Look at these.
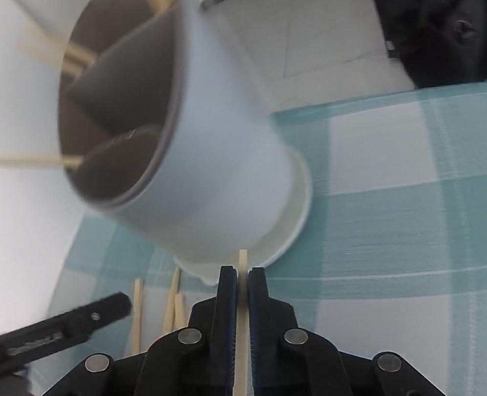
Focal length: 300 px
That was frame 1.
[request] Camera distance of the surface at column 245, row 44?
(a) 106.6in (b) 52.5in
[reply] b
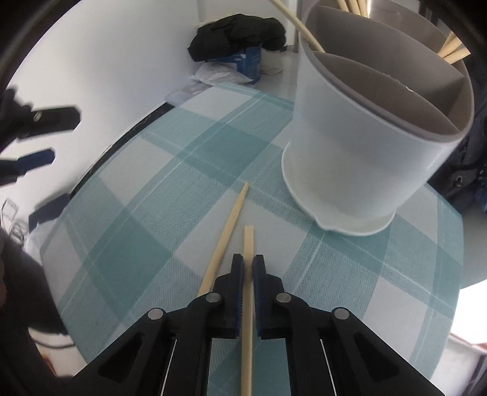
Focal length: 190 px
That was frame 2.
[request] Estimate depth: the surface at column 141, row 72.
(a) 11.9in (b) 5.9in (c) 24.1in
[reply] c
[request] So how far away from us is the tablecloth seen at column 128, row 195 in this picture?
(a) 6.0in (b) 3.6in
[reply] a
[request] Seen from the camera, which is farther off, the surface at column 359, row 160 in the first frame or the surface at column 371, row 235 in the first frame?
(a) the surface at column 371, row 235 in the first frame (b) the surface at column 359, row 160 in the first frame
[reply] b
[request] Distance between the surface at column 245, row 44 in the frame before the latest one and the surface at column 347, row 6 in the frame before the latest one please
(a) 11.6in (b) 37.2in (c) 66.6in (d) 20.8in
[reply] d
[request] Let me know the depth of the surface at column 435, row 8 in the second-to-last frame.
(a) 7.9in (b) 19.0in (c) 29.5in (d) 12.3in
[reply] a
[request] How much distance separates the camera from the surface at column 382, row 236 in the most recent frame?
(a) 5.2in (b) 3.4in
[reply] a
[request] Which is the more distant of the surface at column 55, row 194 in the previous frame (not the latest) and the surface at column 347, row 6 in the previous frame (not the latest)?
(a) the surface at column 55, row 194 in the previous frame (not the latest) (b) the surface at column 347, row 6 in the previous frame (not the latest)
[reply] b
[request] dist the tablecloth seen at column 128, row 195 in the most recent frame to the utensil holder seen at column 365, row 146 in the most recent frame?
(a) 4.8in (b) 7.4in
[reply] b
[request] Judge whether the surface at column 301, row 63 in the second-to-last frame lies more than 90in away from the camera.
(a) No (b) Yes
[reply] a
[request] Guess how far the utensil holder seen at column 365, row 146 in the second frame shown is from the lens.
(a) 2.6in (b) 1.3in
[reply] a
